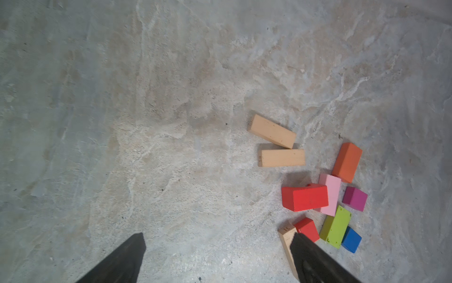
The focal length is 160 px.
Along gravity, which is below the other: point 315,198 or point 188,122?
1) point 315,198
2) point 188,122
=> 2)
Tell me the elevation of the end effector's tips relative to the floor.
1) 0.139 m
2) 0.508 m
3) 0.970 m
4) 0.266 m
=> 1)
